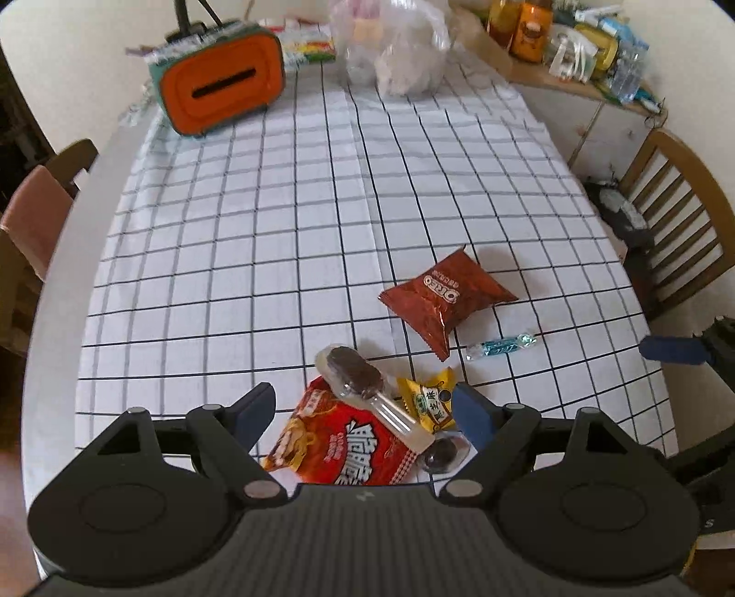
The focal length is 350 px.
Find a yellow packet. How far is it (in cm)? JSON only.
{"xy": [427, 402], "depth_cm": 26.6}
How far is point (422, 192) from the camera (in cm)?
39.6
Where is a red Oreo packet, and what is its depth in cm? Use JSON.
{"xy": [435, 301], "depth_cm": 28.2}
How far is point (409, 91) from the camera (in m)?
0.478
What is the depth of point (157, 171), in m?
0.405
